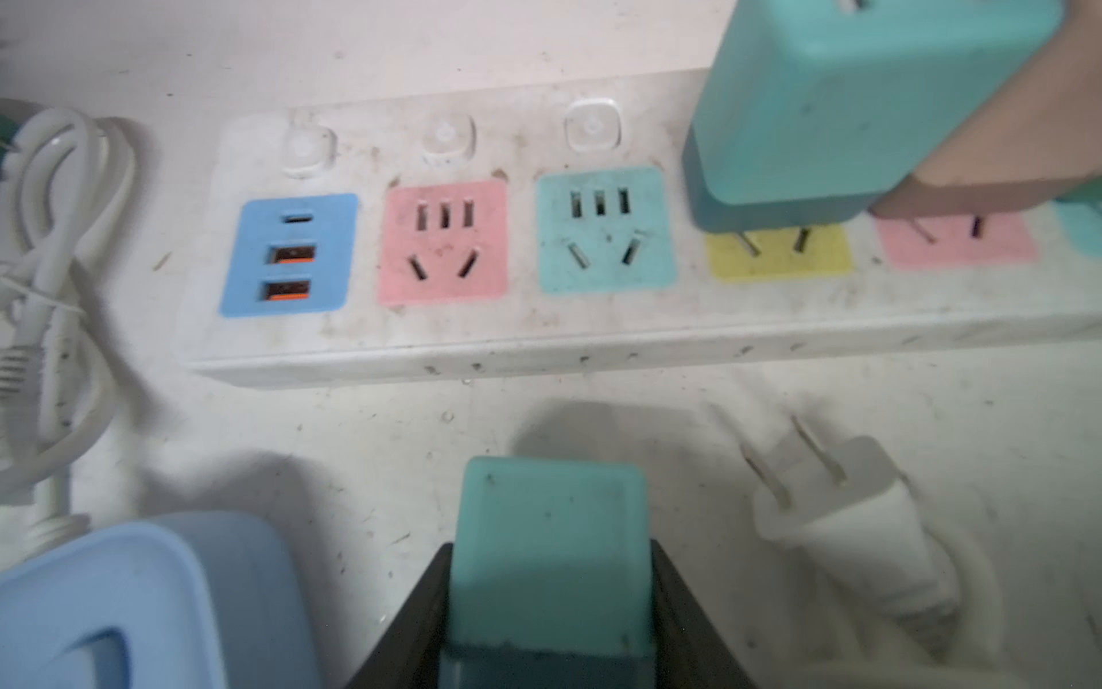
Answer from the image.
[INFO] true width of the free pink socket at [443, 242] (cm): 3.4
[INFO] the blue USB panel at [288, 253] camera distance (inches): 4.3
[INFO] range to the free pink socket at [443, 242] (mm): 102
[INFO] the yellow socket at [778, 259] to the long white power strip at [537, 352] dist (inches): 2.5
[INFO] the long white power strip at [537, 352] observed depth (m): 0.096
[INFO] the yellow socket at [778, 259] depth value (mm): 95
